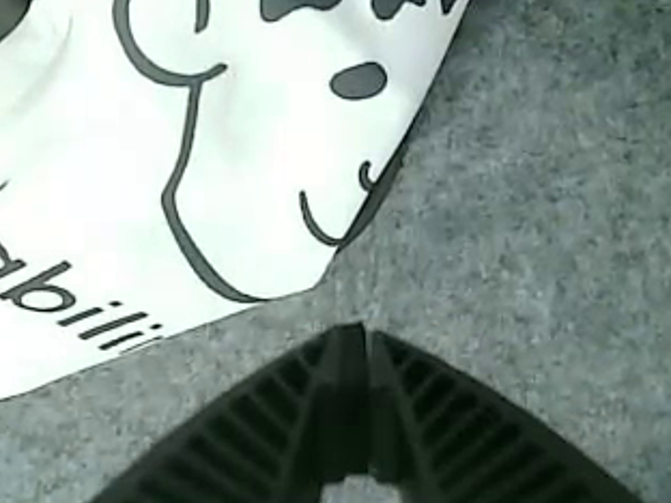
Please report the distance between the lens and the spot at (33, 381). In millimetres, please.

227 mm

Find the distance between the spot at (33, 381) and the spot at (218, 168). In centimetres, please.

7.8 cm

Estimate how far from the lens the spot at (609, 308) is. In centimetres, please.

23.0 cm

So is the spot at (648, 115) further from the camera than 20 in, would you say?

No

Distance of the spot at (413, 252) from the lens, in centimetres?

23.5 cm

